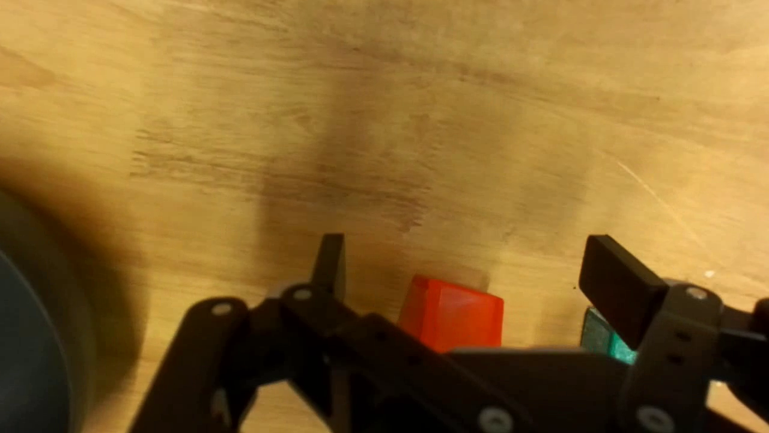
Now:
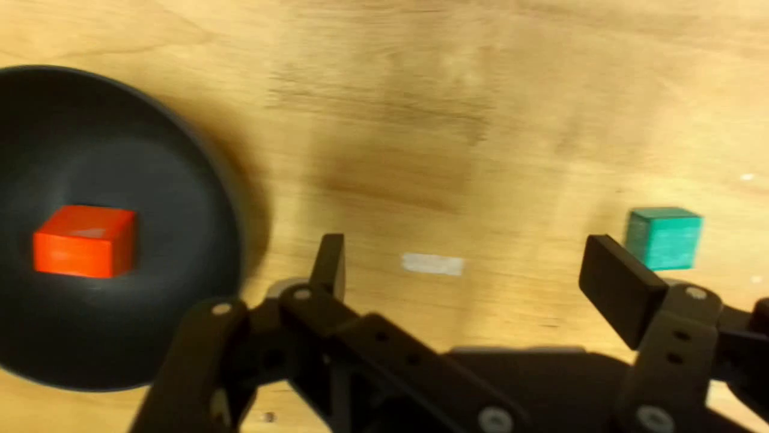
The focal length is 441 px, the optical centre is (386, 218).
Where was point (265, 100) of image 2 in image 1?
[129, 164]
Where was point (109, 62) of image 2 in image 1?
out of view
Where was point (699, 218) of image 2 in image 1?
hidden
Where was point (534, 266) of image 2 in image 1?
hidden
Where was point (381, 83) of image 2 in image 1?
[289, 152]
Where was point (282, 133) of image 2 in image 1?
[153, 208]
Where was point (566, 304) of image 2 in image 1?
hidden
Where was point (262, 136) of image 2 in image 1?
[124, 211]
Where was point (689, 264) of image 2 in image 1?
hidden
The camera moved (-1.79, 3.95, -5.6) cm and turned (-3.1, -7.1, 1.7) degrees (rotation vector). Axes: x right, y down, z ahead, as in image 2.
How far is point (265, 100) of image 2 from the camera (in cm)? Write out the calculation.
Same point in image 1: (129, 164)
Lens distortion: small
With the camera's turn undone = (129, 164) rotated by (3.1, 7.1, -1.7) degrees = (194, 150)
Parallax in x = 194 − 265 = -71 px
Pixels from centre = 194 − 386 = -192 px
Depth = (focal length × move right − pixels from centre × move ahead) ÷ parallax = (441 × (-1.79) − (-192) × (-5.6)) ÷ (-71) = (-789.39 − 1075.2) ÷ (-71) = -1864.59 ÷ (-71) = 26.3 cm
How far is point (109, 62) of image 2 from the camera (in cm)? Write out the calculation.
Same point in image 1: out of view, so can't triangulate
Estimated depth ≈ 26.1 cm
